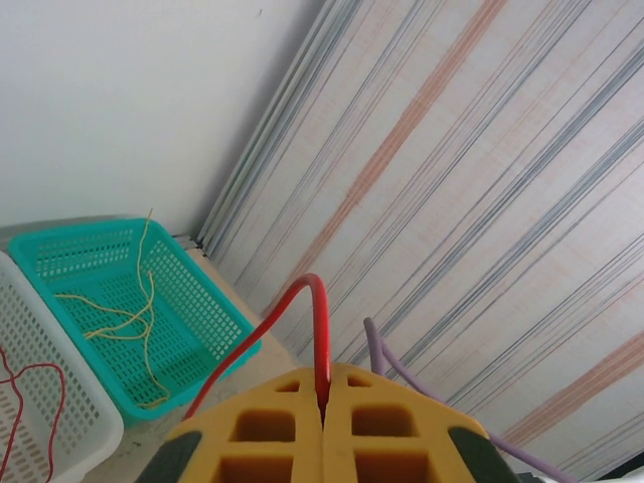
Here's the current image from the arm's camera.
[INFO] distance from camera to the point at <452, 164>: 70.6 centimeters.
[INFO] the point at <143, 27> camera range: 59.0 centimeters.
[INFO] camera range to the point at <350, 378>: 8.3 centimeters.
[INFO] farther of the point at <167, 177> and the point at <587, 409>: The point at <167, 177>.
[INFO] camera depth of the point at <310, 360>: 91.7 centimeters.
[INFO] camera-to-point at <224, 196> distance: 97.1 centimeters.
